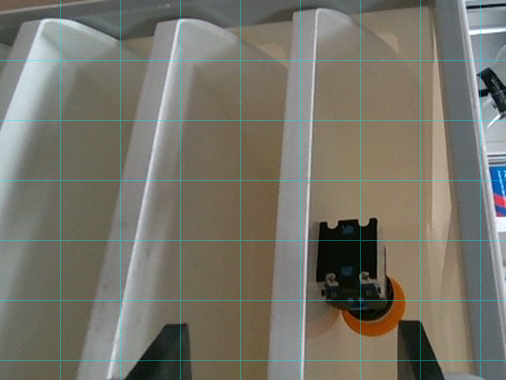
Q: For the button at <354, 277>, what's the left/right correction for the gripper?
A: right by 0.023 meters
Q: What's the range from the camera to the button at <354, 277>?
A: about 0.233 meters
